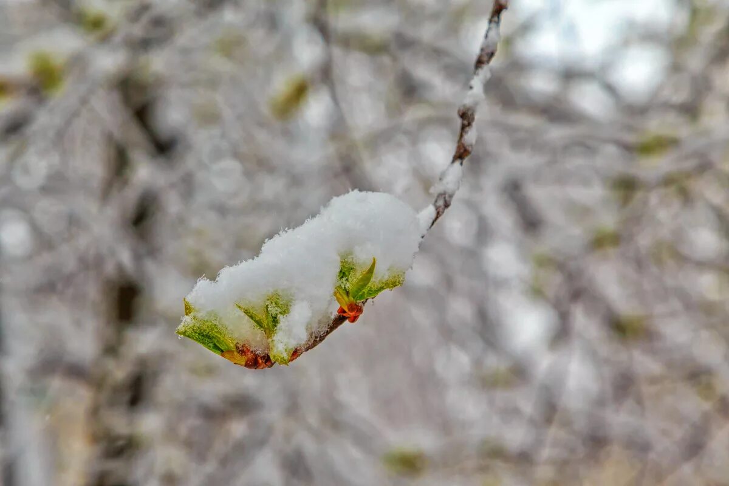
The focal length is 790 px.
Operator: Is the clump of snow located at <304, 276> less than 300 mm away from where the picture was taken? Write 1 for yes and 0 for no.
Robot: 1
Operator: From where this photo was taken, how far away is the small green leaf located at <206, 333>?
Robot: 159 mm
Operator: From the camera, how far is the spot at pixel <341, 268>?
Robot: 161 mm
